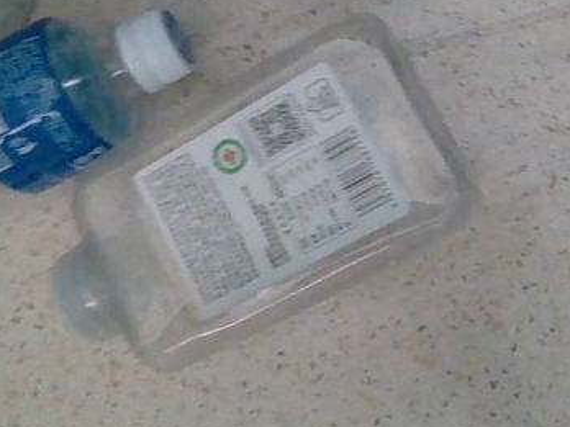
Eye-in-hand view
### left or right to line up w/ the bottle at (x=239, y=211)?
Left

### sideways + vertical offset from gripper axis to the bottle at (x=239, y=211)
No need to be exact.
Left: 2 centimeters and down: 6 centimeters

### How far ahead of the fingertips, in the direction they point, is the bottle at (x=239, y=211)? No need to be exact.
12 centimeters

